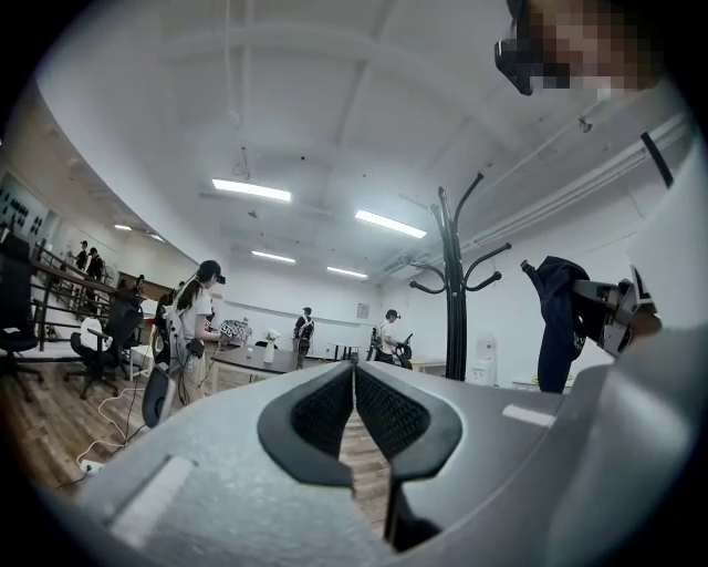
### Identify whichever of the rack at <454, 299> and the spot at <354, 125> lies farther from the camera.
spot at <354, 125>

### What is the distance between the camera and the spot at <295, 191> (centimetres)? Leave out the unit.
302.0

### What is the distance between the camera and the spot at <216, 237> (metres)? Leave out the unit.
3.889

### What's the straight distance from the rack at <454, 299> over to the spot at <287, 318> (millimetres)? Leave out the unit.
5524

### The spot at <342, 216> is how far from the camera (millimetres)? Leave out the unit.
3568

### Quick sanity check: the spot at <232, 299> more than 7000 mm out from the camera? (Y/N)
N

